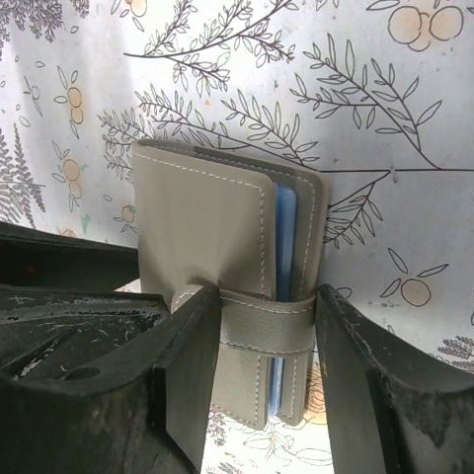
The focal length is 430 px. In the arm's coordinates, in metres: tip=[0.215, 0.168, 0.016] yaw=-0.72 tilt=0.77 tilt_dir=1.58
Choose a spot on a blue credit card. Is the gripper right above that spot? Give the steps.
Blue credit card: at (284, 193)
Where the gripper would land: (267, 294)
Error right in the image: about 0.010 m
Error up in the image: about 0.038 m
Image right, in the arm's axes = (cos(yaw), sin(yaw)) = (cos(-0.72), sin(-0.72)) = (0.752, -0.659)
Image up, in the arm's axes = (-sin(yaw), cos(yaw)) = (0.659, 0.752)
Move = error right * image right + error up * image up = 0.010 * (0.752, -0.659) + 0.038 * (0.659, 0.752) = (0.033, 0.022) m
Goal = tip + move = (0.215, 0.168) + (0.033, 0.022) = (0.248, 0.190) m
Distance to move = sqrt(0.033^2 + 0.022^2) = 0.040 m
Lined up (within 0.02 m)? 0.040 >= 0.02, so no
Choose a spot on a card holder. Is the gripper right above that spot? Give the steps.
Card holder: at (202, 187)
Where the gripper would land: (267, 294)
Error right in the image: about -0.019 m
Error up in the image: about 0.037 m
Image right, in the arm's axes = (cos(yaw), sin(yaw)) = (cos(-0.72), sin(-0.72)) = (0.752, -0.659)
Image up, in the arm's axes = (-sin(yaw), cos(yaw)) = (0.659, 0.752)
Move = error right * image right + error up * image up = -0.019 * (0.752, -0.659) + 0.037 * (0.659, 0.752) = (0.010, 0.040) m
Goal = tip + move = (0.215, 0.168) + (0.010, 0.040) = (0.225, 0.208) m
Distance to move = sqrt(0.010^2 + 0.040^2) = 0.041 m
Lined up (within 0.02 m)? 0.041 >= 0.02, so no
